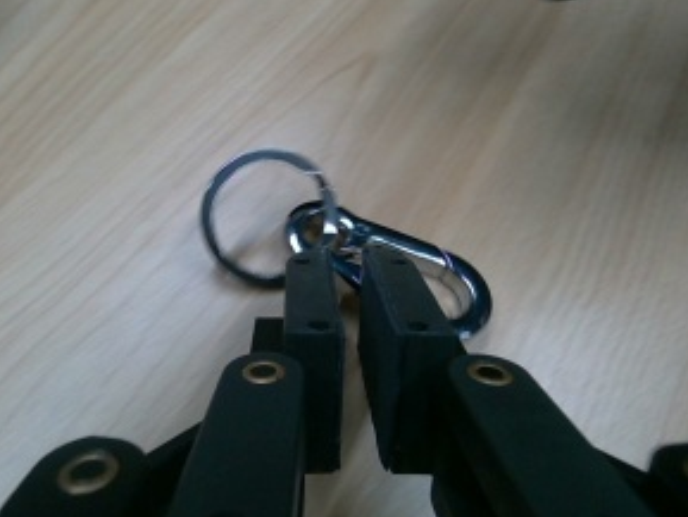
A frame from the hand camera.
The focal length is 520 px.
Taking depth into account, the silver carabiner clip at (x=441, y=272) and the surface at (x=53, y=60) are 12 cm apart.
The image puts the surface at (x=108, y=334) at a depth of 10 cm.
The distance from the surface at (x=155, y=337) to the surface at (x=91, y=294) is 2 cm.
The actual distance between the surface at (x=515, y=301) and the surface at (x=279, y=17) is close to 11 cm.
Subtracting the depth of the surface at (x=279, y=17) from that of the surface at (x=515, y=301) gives -4 cm.
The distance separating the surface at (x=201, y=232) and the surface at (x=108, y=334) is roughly 3 cm.
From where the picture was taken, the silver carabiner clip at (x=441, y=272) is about 11 cm away.
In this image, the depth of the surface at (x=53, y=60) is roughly 14 cm.
